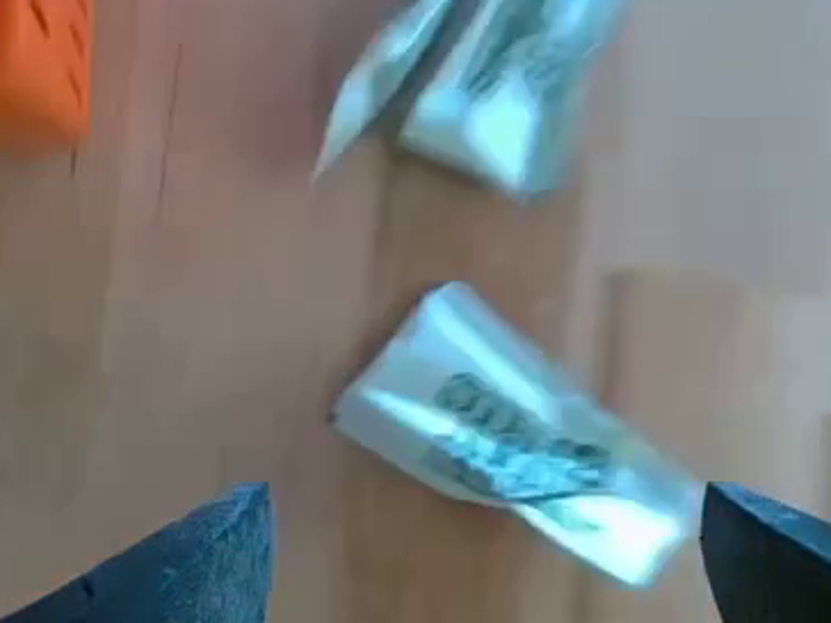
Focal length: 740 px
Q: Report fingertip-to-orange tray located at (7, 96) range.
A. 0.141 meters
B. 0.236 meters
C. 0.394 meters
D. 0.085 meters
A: D. 0.085 meters
